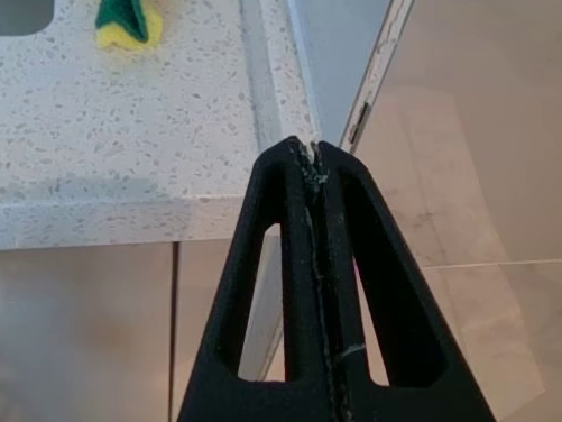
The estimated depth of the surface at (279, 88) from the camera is 0.308 meters.
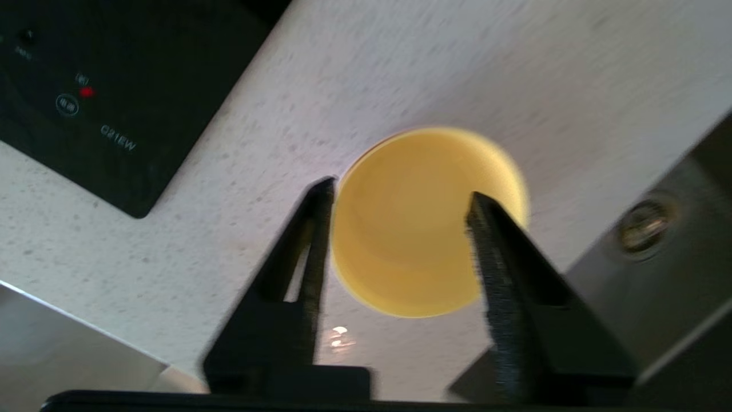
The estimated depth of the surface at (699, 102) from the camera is 0.254 meters.
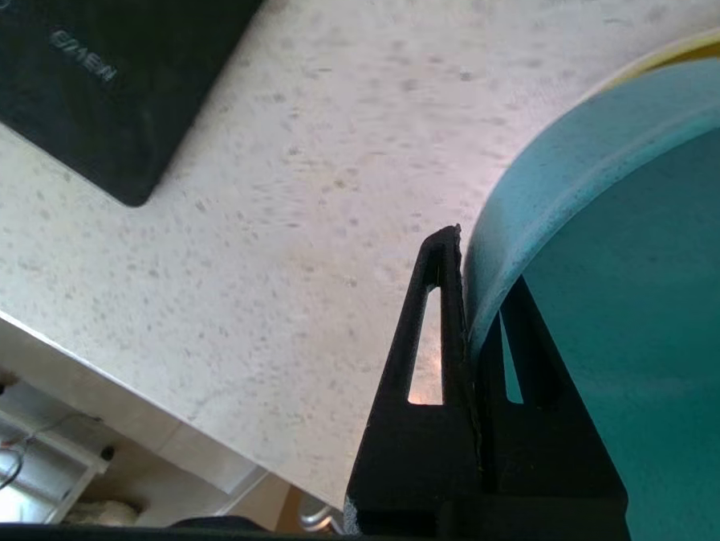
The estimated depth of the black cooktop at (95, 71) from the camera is 0.194 meters.
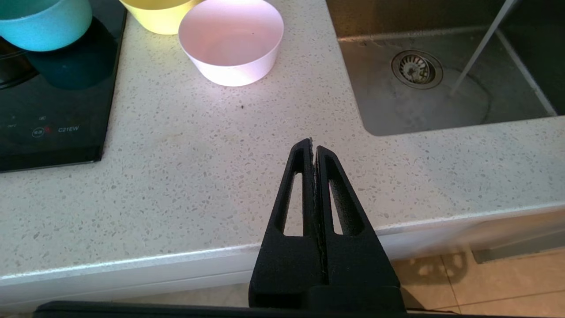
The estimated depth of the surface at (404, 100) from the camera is 0.565 meters.
